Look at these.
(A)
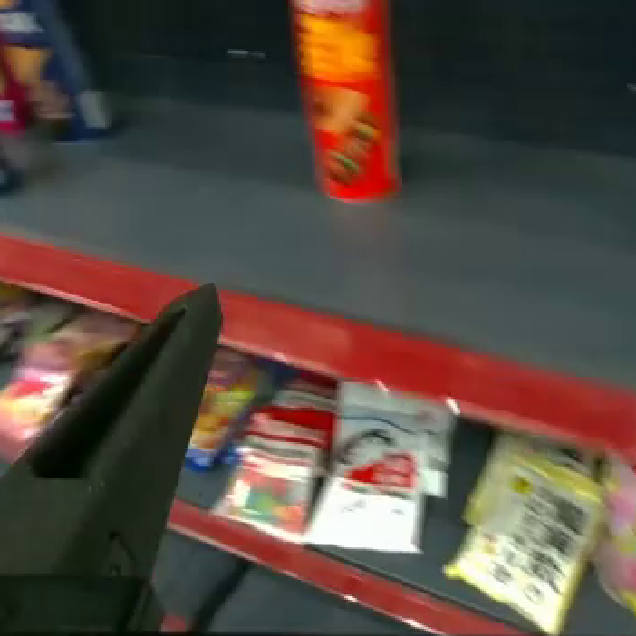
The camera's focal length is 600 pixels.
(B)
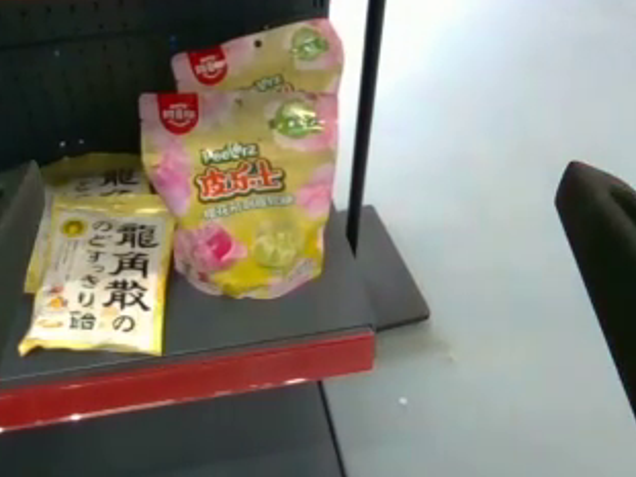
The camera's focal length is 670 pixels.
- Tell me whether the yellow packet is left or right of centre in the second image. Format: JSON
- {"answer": "left"}
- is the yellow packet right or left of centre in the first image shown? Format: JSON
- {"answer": "right"}
